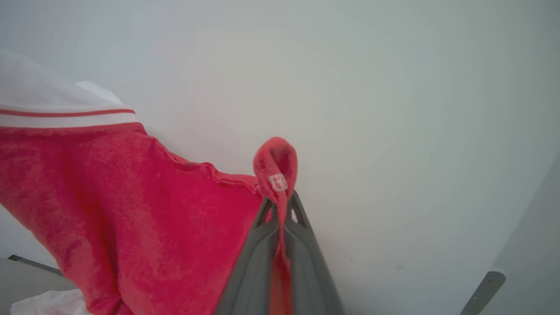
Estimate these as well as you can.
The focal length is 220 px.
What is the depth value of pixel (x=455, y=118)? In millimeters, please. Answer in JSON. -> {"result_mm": 237}
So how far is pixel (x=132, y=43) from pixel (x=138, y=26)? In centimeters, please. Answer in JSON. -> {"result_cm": 2.3}
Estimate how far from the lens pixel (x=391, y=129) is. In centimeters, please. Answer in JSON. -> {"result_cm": 25.4}
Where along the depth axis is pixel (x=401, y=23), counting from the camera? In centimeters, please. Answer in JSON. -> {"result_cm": 22.2}
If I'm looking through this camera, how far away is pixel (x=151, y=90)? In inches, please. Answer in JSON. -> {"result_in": 11.3}
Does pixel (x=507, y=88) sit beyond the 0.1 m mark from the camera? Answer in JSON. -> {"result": true}
